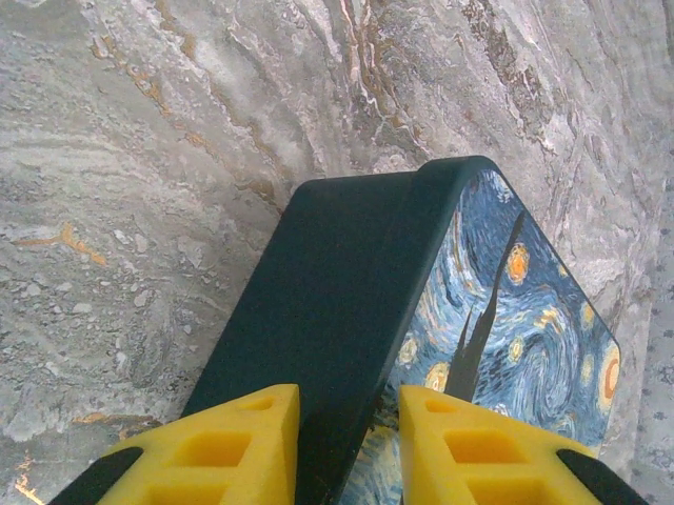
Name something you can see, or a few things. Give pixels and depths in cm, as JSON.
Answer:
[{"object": "box", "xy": [348, 295], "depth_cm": 10.6}]

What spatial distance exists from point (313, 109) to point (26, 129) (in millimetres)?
97

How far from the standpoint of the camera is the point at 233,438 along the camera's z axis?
7.1 cm

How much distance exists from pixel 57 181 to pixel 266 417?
0.291 feet

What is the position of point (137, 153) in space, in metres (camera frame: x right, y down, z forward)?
(-0.060, -0.030, 0.124)

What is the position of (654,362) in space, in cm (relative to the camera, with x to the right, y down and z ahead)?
(43.2, 14.8, 55.2)

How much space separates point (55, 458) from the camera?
4.61 inches

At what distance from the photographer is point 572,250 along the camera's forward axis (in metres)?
0.36

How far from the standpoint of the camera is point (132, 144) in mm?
123

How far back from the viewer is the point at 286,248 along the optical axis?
0.14 m

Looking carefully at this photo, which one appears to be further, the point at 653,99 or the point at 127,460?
the point at 653,99

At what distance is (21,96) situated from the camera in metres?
0.10

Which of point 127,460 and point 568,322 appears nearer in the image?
point 127,460

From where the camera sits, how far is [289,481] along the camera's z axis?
81 mm

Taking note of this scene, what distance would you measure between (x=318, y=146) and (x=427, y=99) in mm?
78

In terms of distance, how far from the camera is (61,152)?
0.11 m

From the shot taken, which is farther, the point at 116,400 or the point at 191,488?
the point at 116,400

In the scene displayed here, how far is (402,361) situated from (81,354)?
0.306ft
